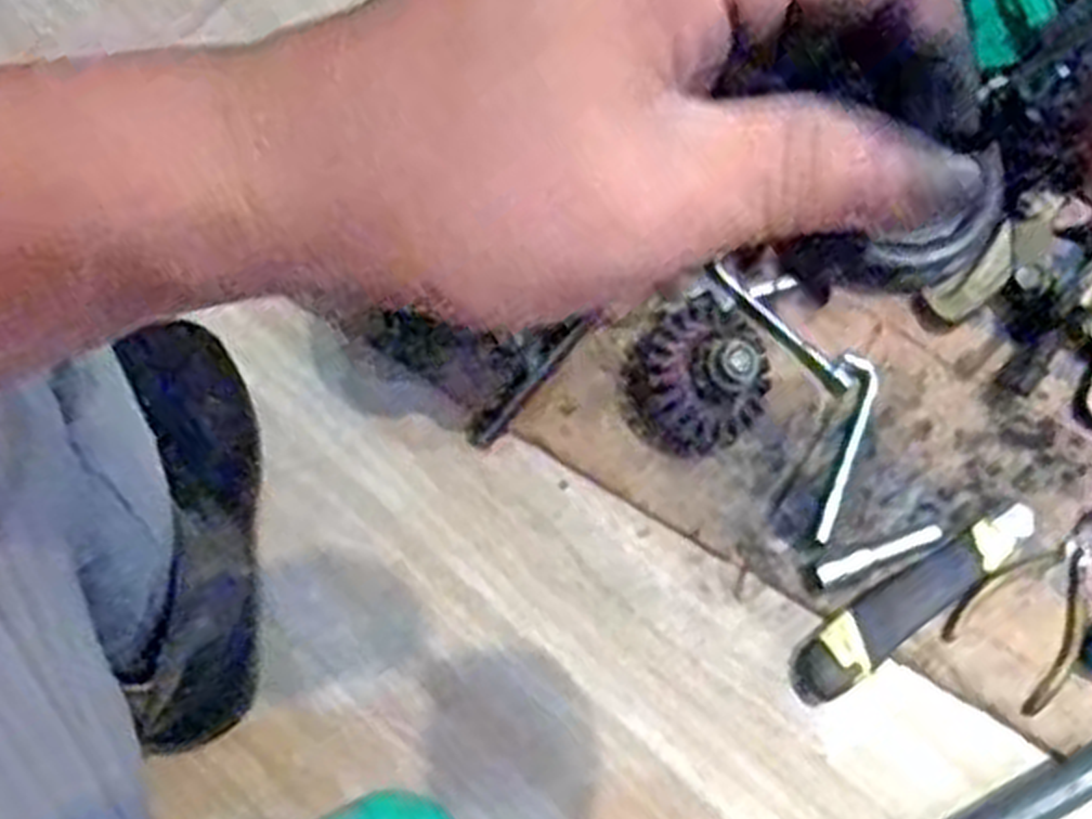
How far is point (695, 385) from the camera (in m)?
0.719
